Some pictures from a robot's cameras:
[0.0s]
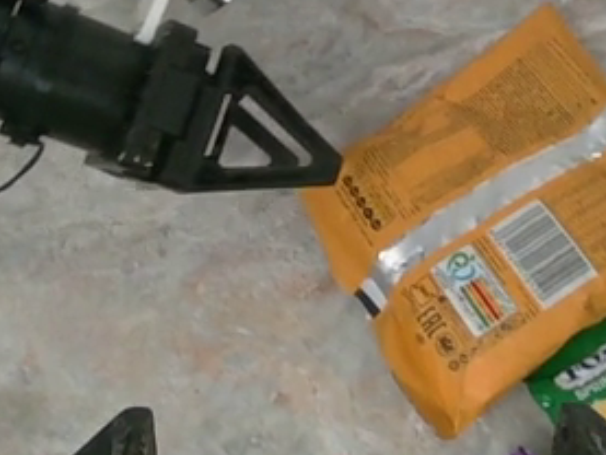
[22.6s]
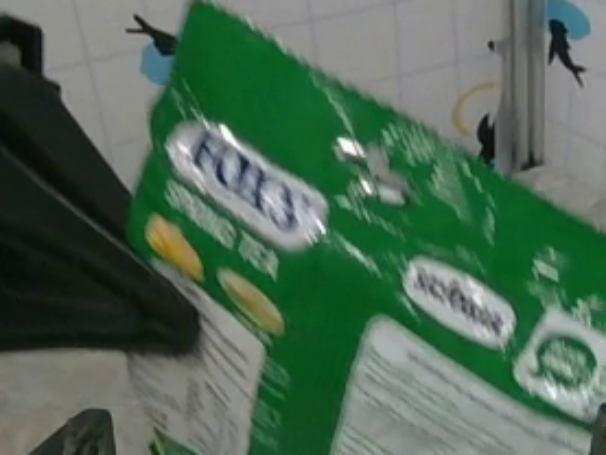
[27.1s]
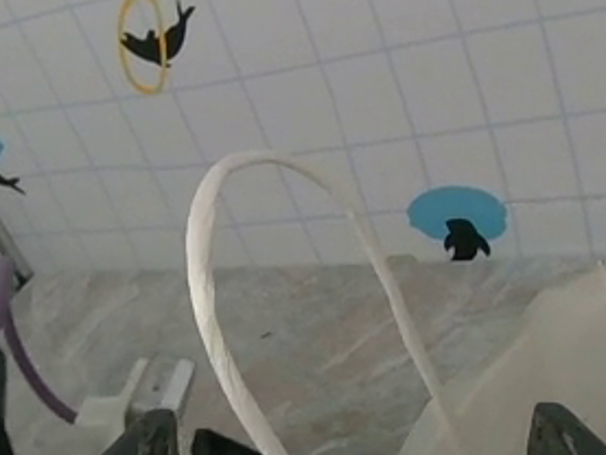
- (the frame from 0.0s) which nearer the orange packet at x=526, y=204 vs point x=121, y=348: the orange packet at x=526, y=204
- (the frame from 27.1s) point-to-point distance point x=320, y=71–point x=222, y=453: 39.1 centimetres
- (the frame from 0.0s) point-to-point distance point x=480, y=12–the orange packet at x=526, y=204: 13.7 centimetres
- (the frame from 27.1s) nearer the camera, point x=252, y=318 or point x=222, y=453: point x=222, y=453
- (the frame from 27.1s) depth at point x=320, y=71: 70.6 centimetres
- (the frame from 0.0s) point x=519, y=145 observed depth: 41.6 centimetres
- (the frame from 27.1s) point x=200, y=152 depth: 81.9 centimetres
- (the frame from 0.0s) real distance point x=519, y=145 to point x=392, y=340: 11.3 centimetres
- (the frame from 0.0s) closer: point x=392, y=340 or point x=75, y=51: point x=75, y=51
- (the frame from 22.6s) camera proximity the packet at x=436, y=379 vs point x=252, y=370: the packet at x=436, y=379
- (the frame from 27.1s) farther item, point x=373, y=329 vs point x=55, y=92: point x=55, y=92
